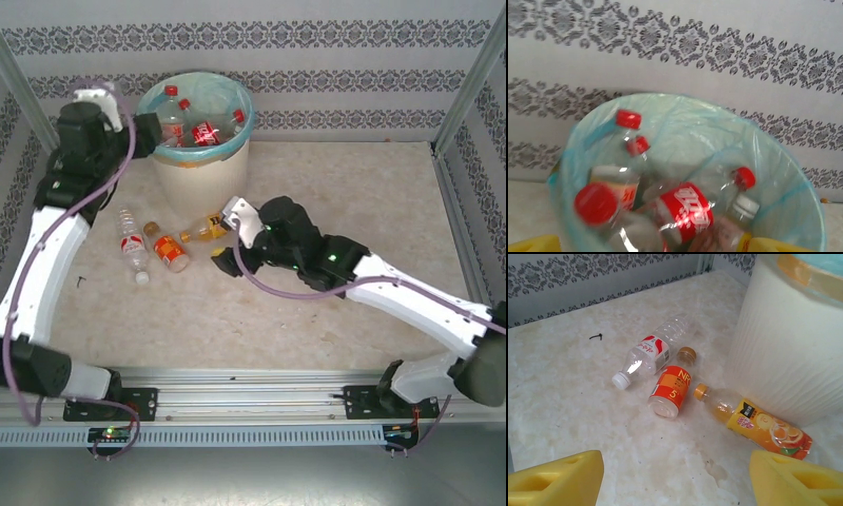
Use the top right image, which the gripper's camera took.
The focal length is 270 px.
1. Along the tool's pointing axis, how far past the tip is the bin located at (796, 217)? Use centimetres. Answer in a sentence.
The remaining forward travel before the fingers are even with the bin located at (796, 217) is 15.6 centimetres.
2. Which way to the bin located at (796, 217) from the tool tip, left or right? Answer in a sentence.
Relative to my fingers, the bin located at (796, 217) is on my right.
